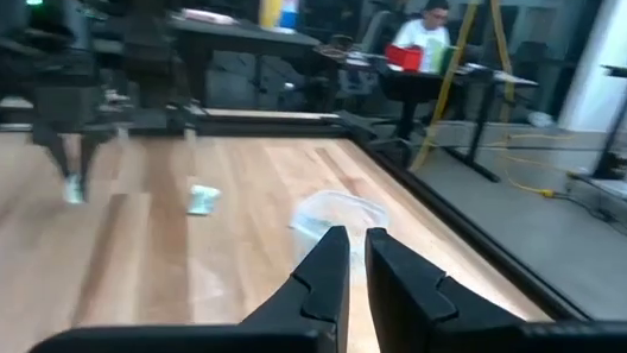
[request] Camera distance of the spot at pixel (588,203)?
[reply] 280 cm
[request] Along the viewing direction, how far away is the spot at pixel (48,282)?
[reply] 33 cm
[request] How far from the spot at pixel (556,272) is the spot at pixel (588,203)?
[reply] 124 cm
[request] For the spot at pixel (175,140) and the spot at pixel (577,210), whose distance to the camera is larger?
[reply] The spot at pixel (577,210)
[request] Is the spot at pixel (556,272) nearer to the point the photo was taken from than the spot at pixel (519,140)?
[reply] Yes
[request] Estimate how far from the lens the spot at pixel (362,62) is.
[reply] 238 cm
